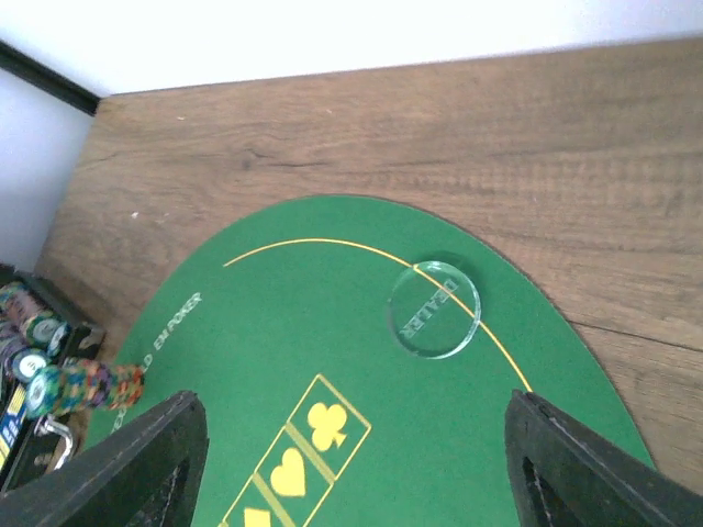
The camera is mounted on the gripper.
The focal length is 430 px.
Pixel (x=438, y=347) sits 26.2 centimetres from the camera.
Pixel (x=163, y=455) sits 8.0 centimetres from the camera.
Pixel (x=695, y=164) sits 21.8 centimetres from the camera.
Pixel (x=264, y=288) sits 35.4 centimetres from the camera.
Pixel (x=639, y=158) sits 23.2 centimetres from the camera.
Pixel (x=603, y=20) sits 24.6 centimetres from the camera.
